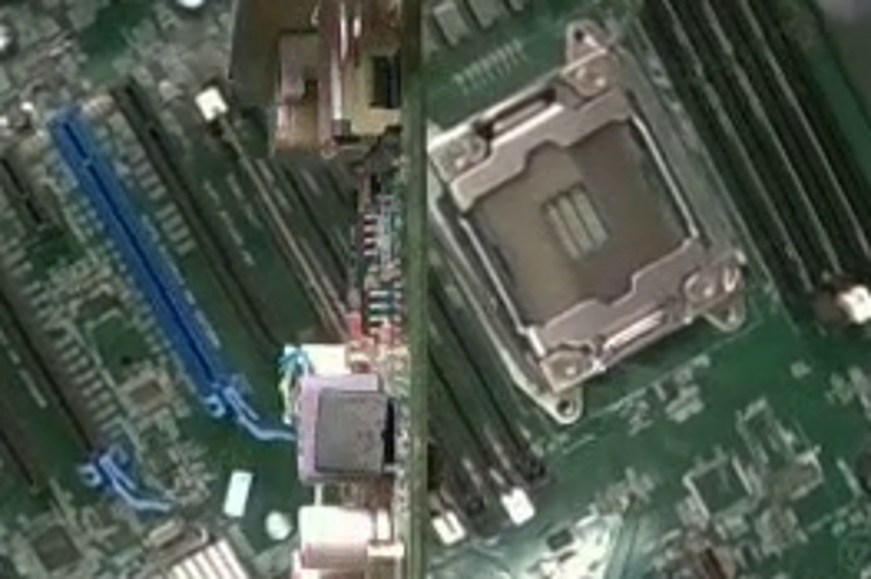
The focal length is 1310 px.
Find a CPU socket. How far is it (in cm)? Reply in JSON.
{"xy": [581, 213], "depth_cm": 38.3}
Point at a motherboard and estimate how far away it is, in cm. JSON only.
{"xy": [28, 269], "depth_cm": 38.3}
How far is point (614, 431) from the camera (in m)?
0.392
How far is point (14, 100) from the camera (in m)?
0.378
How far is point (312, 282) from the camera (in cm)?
38.3
